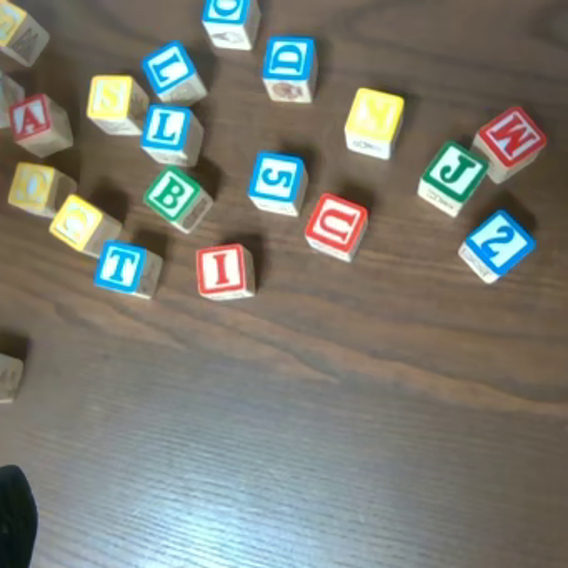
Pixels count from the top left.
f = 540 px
1. Plotting raw top-origin pixel (x, y) centers on a standard y-up chart, which point sits nearer the chart's bottom, the yellow block at (x=377, y=114) or the red-faced cube at (x=224, y=269)?
the yellow block
2. Does moving the yellow block at (x=377, y=114) rightward, as the camera sees it, eat into the gap between it and the red-faced cube at (x=224, y=269)?
no
3. If a laser dot intended for the yellow block at (x=377, y=114) fell on the red-faced cube at (x=224, y=269), would the dot be off to the left or right of where it should be?
left
